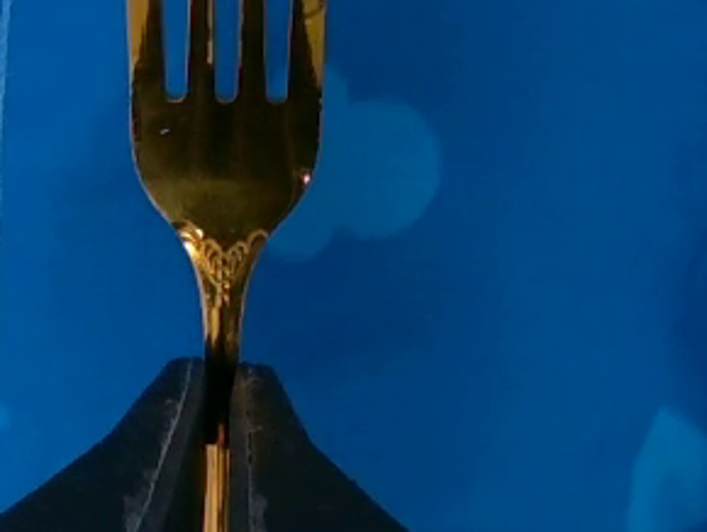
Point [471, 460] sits 7.5 inches from the camera.
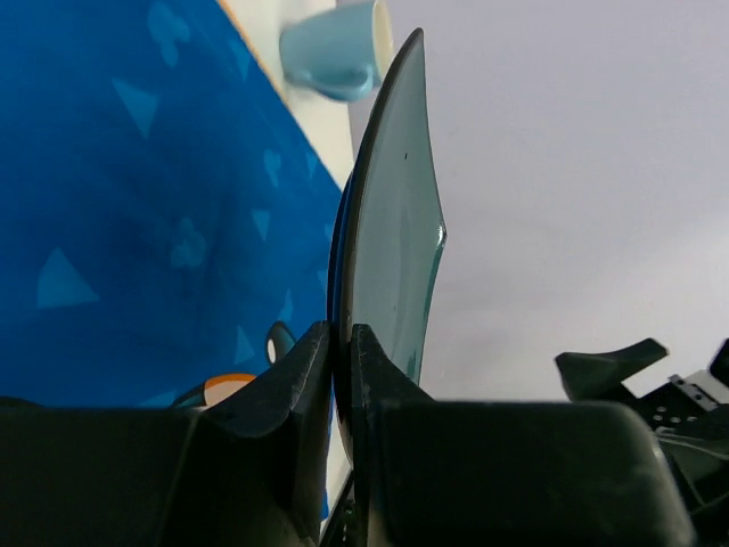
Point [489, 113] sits 26.3 inches from the camera.
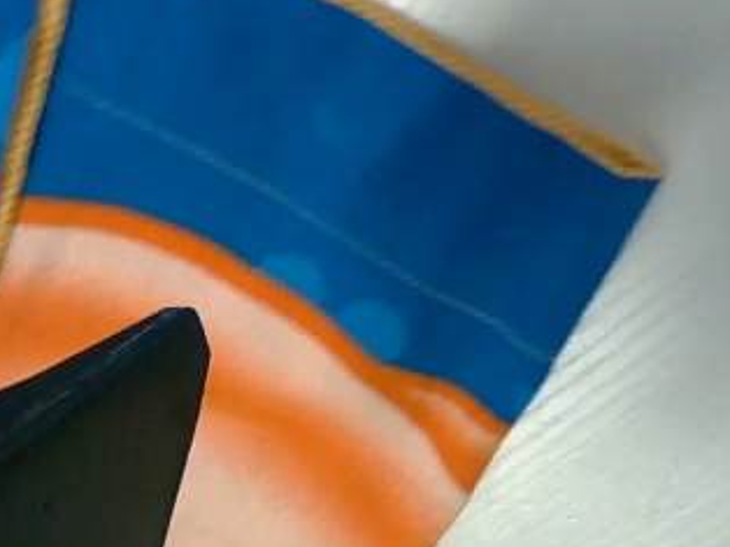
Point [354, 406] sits 8.3 inches from the camera.
